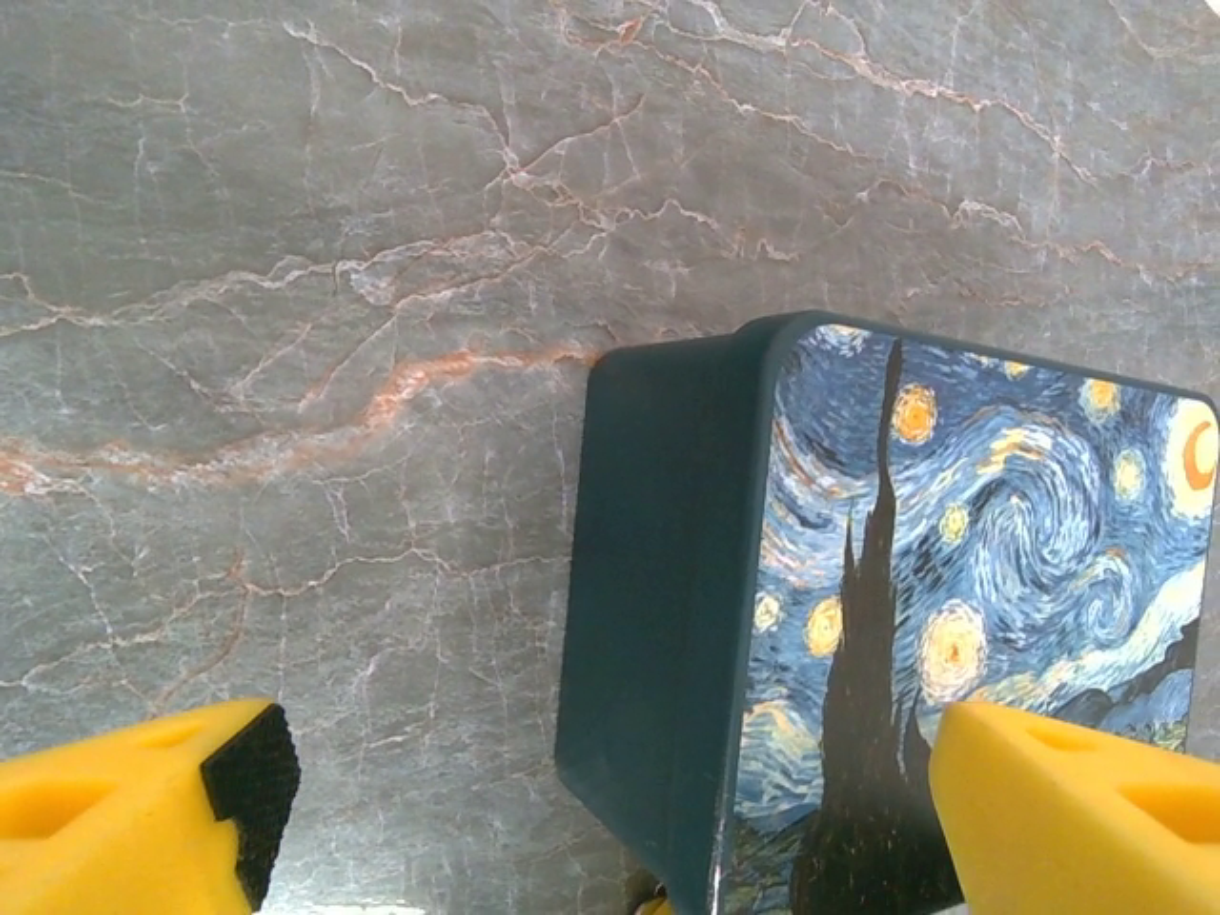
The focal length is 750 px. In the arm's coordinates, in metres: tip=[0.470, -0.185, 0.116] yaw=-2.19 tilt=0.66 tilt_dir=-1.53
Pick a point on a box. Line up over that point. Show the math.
Box: pixel (668, 574)
Where the gripper would land: (395, 585)
Gap right in the image: about 0.044 m
Gap up in the image: about 0.007 m
Image right, in the arm's axes = (cos(yaw), sin(yaw)) = (cos(-2.19), sin(-2.19)) = (-0.580, -0.814)
Image up, in the arm's axes = (-sin(yaw), cos(yaw)) = (0.814, -0.580)
Move = gap right * image right + gap up * image up = 0.044 * (-0.580, -0.814) + 0.007 * (0.814, -0.580) = (-0.020, -0.040) m
New position = tip + move = (0.470, -0.185) + (-0.020, -0.040) = (0.450, -0.225) m
Distance to move = sqrt((-0.020)^2 + (-0.040)^2) = 0.045 m
Lined up to begin with (within 0.02 m)? 0.045 >= 0.02, so no
